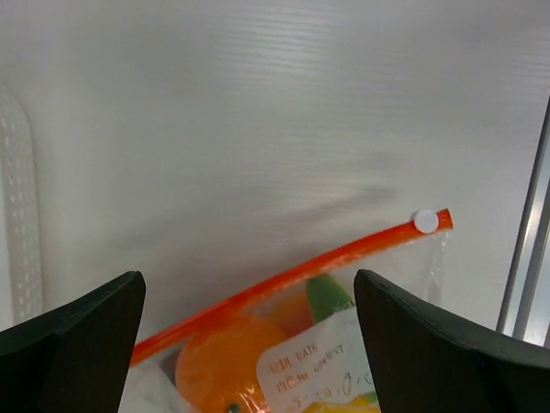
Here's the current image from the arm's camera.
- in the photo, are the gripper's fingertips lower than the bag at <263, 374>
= no
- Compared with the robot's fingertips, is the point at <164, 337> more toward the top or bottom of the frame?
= bottom
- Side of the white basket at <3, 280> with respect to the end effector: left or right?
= left
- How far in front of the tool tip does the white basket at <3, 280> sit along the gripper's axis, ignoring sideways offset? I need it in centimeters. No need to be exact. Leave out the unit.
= 4
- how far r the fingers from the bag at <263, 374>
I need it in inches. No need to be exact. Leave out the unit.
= 3
